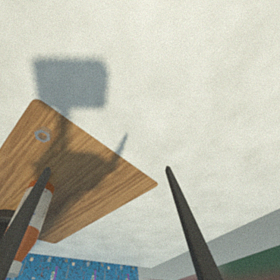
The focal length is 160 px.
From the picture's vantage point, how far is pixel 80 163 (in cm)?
26.1

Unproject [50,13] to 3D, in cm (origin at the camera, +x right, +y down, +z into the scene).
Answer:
(-8.5, -11.5, 14.8)

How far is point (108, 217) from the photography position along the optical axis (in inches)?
14.94

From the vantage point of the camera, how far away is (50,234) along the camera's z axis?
405 mm

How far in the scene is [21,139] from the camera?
8.60 inches

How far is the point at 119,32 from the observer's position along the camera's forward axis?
0.546ft

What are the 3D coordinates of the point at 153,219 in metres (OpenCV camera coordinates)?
(0.028, 0.209, 0.408)

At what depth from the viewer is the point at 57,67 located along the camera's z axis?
0.573ft

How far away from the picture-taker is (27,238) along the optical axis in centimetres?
20.1

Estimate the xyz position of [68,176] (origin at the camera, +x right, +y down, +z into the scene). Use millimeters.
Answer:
(-134, 69, 276)

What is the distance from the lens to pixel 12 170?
25.1 centimetres

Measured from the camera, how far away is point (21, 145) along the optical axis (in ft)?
0.736
